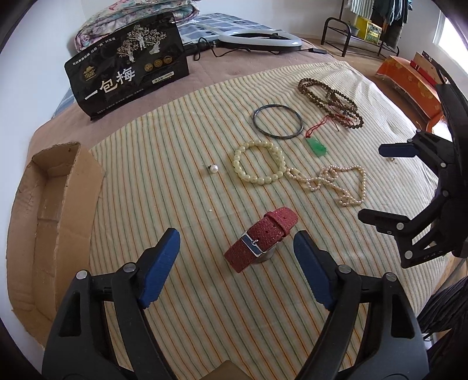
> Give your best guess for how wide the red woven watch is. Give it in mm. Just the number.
20
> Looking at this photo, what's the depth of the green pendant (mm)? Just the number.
213
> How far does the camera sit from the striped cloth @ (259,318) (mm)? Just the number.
128
